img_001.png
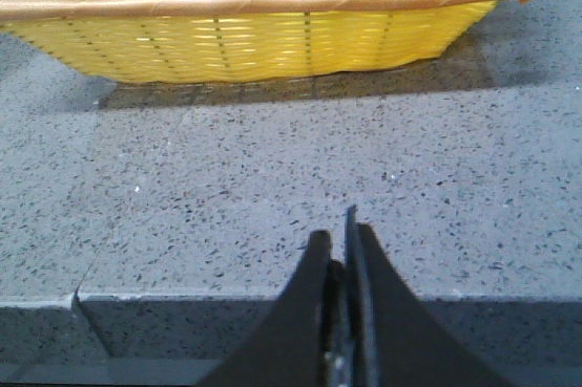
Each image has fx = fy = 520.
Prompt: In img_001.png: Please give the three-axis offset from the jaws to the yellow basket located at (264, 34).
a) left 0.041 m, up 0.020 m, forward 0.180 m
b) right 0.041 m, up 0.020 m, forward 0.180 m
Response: a)

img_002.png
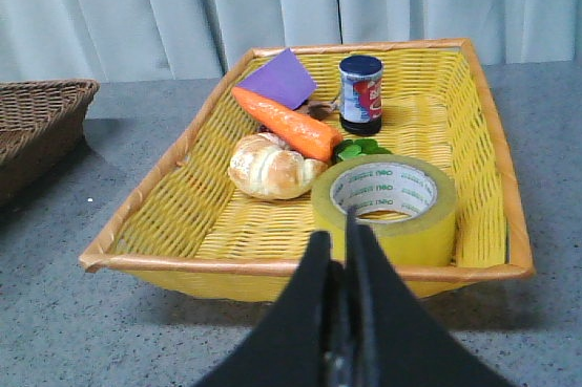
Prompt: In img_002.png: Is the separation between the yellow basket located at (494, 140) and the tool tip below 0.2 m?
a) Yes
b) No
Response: b)

